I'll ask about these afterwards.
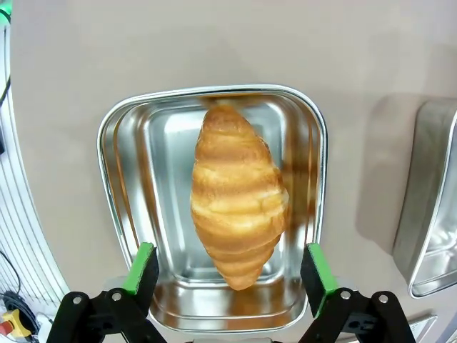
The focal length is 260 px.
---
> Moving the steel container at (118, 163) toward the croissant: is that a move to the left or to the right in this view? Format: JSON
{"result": "right"}
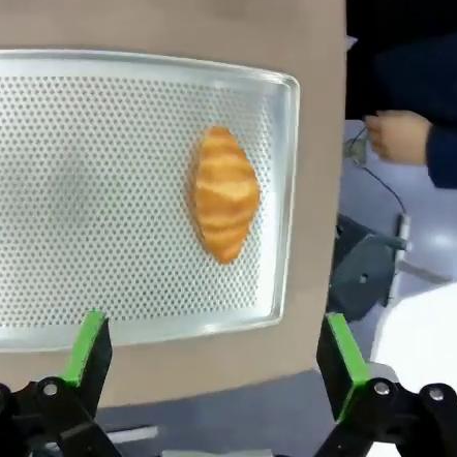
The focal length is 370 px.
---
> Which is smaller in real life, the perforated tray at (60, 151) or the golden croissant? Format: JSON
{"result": "golden croissant"}
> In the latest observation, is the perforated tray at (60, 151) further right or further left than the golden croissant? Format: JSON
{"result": "left"}
